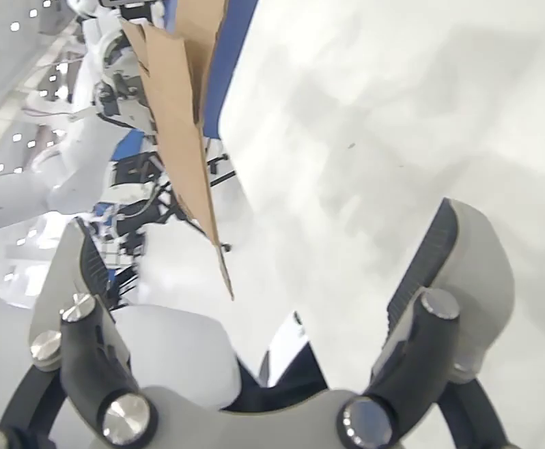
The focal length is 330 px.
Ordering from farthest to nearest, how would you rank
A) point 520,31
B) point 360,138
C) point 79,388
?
point 360,138, point 520,31, point 79,388

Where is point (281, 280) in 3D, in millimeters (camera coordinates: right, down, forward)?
(19, 75, 461)

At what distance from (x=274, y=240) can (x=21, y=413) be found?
424 millimetres

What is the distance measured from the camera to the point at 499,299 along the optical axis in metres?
0.09

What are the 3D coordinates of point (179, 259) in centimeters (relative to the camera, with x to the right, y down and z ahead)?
(-91.0, 35.5, 334.8)

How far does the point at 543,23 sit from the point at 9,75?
23.480ft

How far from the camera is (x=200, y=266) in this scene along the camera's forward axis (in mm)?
2830

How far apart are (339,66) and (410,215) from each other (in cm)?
21.9

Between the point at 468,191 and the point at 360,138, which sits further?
the point at 360,138

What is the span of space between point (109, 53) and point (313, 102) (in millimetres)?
265

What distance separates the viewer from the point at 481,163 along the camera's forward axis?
251 mm

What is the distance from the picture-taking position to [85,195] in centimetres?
58.1

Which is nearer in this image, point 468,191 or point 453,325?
point 453,325

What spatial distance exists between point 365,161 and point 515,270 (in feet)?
0.55

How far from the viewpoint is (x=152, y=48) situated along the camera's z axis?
0.555ft

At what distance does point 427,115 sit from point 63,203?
0.59m

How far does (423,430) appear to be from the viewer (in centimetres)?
27.3

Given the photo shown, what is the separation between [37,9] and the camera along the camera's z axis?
5.20m

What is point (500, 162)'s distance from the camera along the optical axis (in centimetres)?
24.0

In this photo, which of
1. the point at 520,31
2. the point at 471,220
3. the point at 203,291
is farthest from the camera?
the point at 203,291

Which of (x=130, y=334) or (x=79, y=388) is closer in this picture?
(x=79, y=388)

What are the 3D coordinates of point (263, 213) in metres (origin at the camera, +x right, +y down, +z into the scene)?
(-0.005, -0.020, 0.522)

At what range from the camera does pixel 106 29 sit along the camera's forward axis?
14.33 inches
